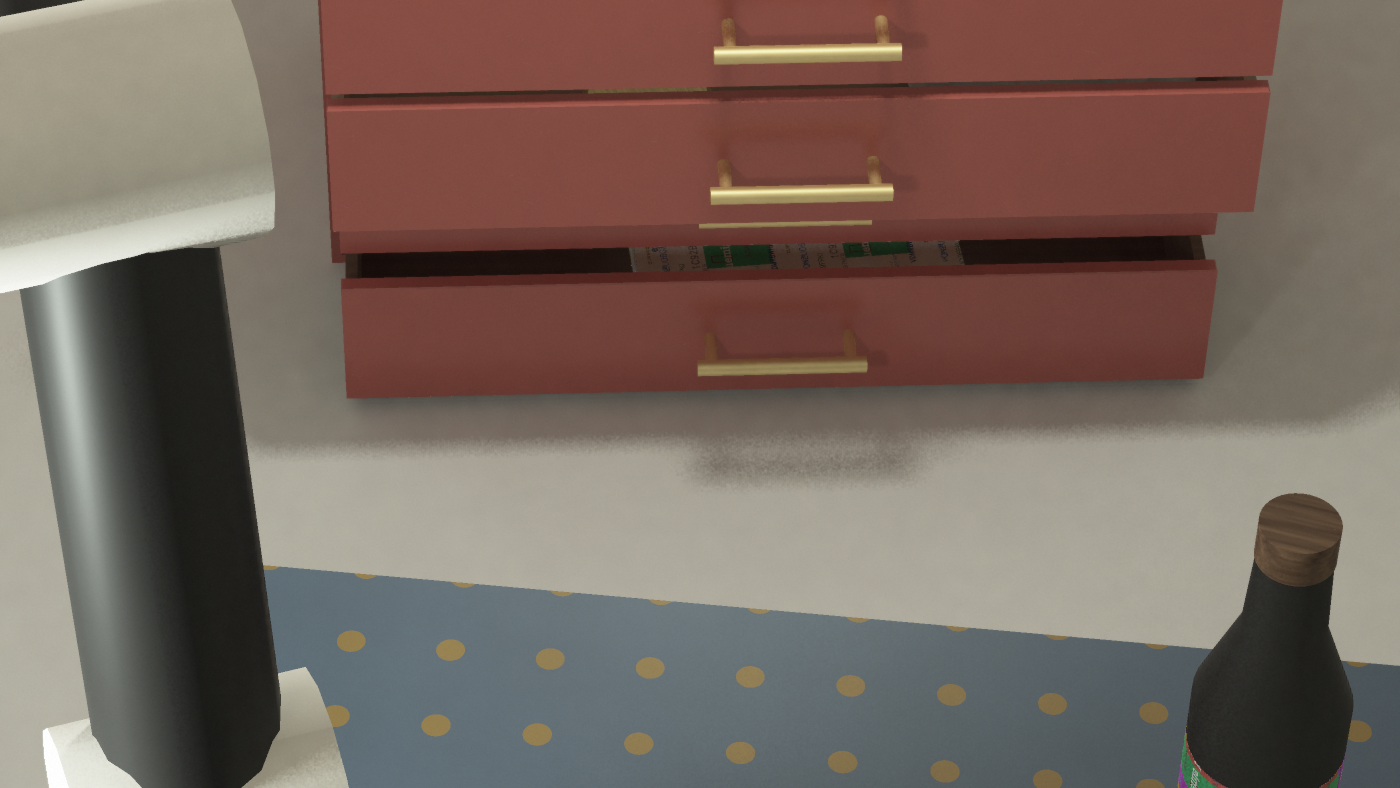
**Question:** what depth is the bottle at (1276, 666) at
[centimetres] Leave out the unit.
**Answer:** 163

**Question:** what depth is the spot at (92, 569) at
[centimetres] Leave out the unit.
**Answer:** 149

**Question:** what depth is the spot at (165, 297) at
[centimetres] Leave out the unit.
**Answer:** 144

**Question:** what depth is the spot at (1213, 774) at
[centimetres] Leave out the unit.
**Answer:** 166

**Question:** what depth is the spot at (183, 137) at
[centimetres] Leave out the unit.
**Answer:** 140

**Question:** what depth is the spot at (1067, 628) at
[centimetres] Leave out the unit.
**Answer:** 291

